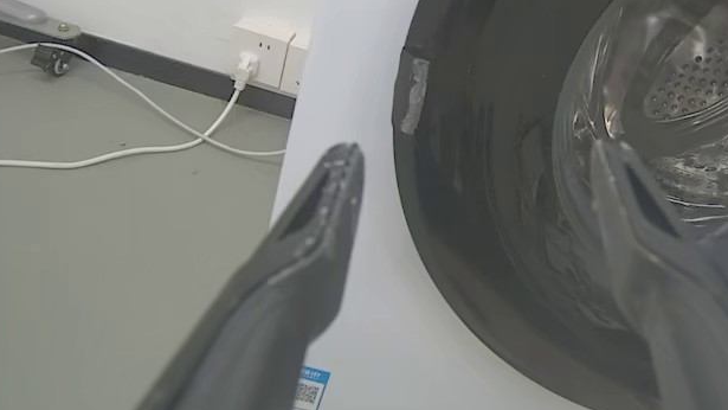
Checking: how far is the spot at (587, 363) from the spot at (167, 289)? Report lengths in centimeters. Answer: Around 54.1cm.
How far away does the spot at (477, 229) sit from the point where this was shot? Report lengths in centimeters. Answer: Around 37.8cm.
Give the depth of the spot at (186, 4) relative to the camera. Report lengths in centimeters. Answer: Around 105.0cm.
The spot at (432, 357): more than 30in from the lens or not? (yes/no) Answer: No.
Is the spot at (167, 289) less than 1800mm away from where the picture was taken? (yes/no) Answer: Yes.
